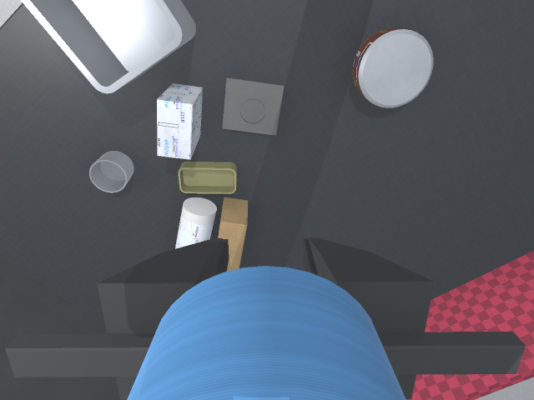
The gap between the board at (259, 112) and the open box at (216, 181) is 4.9 cm.
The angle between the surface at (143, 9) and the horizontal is 0°.
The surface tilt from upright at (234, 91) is 90°.
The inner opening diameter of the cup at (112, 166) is 4.3 cm.
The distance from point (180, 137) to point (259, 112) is 11.6 cm.
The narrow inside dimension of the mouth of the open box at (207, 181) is 3.4 cm.
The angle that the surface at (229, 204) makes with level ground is 90°.
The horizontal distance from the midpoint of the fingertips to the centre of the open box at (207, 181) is 13.6 cm.
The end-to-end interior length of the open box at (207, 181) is 7.2 cm.
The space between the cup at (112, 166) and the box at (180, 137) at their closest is 7.2 cm.
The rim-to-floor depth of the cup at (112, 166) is 2.9 cm.
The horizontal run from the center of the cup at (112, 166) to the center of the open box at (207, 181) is 12.5 cm.
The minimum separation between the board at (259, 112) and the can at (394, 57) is 8.4 cm.
